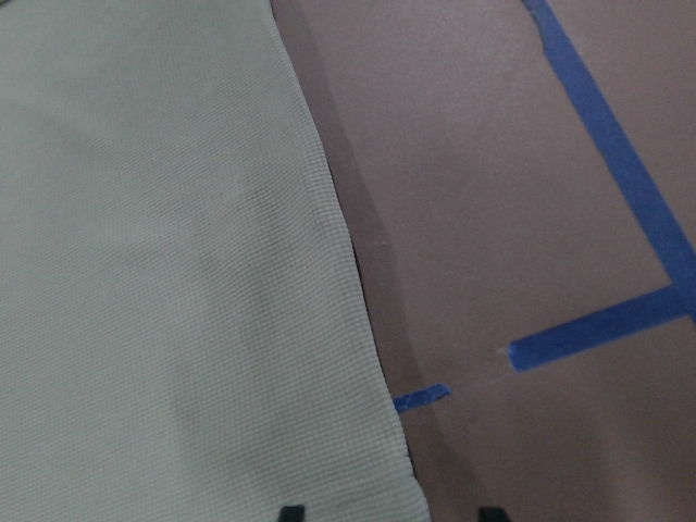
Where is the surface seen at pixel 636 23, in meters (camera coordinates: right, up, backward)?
(0.103, 0.085, -0.179)

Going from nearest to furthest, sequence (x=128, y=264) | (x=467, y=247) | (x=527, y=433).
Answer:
(x=527, y=433)
(x=467, y=247)
(x=128, y=264)

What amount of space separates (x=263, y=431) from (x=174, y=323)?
63mm

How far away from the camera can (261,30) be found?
23.8cm

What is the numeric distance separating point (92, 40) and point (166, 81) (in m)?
0.071

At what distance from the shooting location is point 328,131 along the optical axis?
21.3 cm

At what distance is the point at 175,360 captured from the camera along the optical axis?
0.208 metres

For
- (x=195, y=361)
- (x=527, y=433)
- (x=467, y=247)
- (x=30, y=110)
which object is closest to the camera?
(x=527, y=433)

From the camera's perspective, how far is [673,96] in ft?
0.552

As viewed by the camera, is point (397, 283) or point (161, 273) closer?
point (397, 283)

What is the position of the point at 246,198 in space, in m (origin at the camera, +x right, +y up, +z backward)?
(-0.044, 0.026, -0.215)

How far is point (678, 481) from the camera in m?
0.141

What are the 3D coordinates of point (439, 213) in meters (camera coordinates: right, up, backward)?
(0.034, 0.017, -0.186)

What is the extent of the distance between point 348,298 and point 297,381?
36 millimetres

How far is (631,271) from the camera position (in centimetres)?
15.9

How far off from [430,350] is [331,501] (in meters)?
0.061

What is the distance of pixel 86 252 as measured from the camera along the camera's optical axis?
24.3 cm

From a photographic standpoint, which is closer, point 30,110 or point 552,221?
point 552,221

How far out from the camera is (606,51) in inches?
7.09

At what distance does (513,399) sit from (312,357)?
0.070 meters

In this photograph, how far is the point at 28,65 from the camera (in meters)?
0.300

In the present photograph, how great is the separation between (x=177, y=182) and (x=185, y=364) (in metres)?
0.085

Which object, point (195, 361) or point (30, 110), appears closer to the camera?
point (195, 361)
